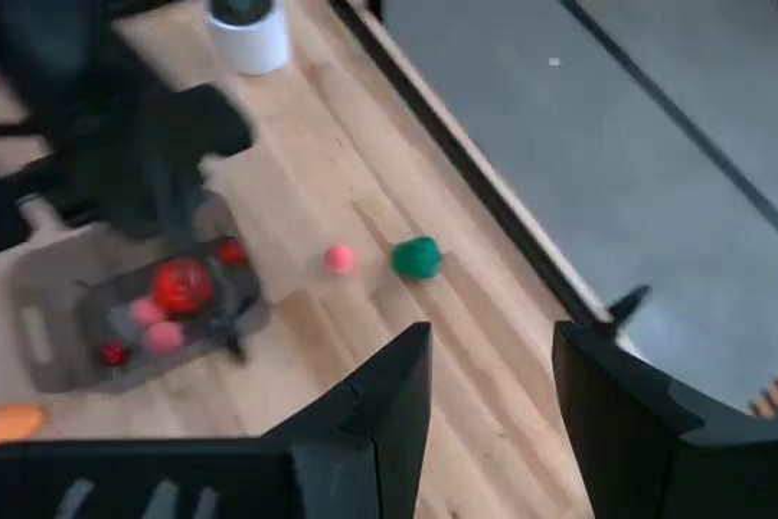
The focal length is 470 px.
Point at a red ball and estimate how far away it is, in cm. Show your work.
Location: (180, 290)
Opposite edges: (182, 258), (182, 313)
Apparent size = 313 − 258 = 55 px
Real size ≈ 5.6 cm
Depth = focal length × real size ÷ apparent size = 470 × 5.6 ÷ 55 = 47.9 cm
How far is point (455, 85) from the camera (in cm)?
181.4
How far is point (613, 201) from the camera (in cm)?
168.4
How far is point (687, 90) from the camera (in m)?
1.955
